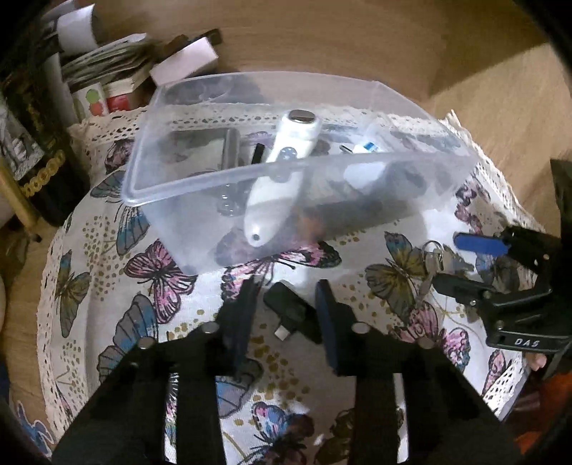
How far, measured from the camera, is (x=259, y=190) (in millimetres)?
86

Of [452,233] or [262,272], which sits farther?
[452,233]

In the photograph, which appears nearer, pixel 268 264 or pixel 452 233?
pixel 268 264

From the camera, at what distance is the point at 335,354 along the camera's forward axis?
6.9 cm

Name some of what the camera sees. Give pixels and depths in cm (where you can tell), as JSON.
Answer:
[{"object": "clear plastic box", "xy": [200, 186]}, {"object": "small black adapter", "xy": [293, 315], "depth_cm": 11.3}]

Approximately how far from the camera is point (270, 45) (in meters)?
0.228

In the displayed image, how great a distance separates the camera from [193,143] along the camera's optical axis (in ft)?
0.661

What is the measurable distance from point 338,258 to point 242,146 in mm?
143

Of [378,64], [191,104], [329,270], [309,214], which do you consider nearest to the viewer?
[309,214]

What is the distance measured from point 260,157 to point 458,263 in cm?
21.4

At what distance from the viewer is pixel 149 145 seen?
9.0cm

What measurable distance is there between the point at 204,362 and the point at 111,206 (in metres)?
0.156

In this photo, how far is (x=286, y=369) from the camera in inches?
3.98

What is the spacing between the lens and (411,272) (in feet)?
0.485

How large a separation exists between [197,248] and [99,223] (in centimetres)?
11.1

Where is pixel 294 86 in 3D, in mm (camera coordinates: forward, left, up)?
(202, -9, 156)

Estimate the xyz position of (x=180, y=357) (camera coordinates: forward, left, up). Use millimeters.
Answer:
(61, 37, -44)

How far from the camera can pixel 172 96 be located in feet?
0.517
